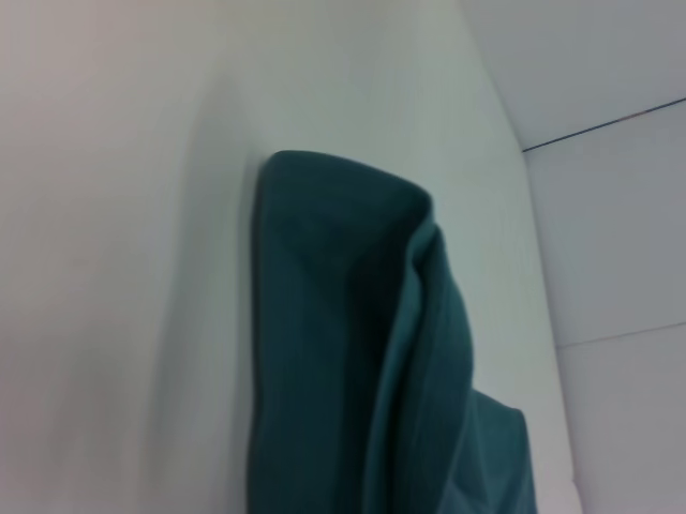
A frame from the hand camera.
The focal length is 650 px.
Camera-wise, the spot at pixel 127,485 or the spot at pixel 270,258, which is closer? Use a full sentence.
Of the spot at pixel 127,485 and the spot at pixel 270,258, the one in front from the camera's view is the spot at pixel 127,485.
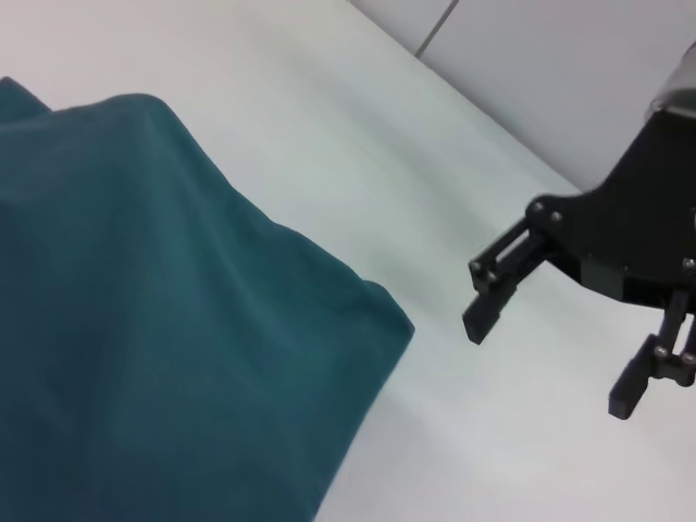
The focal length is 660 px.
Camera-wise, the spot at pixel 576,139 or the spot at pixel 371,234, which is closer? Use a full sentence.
Of the spot at pixel 576,139 and the spot at pixel 371,234, the one in front from the camera's view is the spot at pixel 371,234.
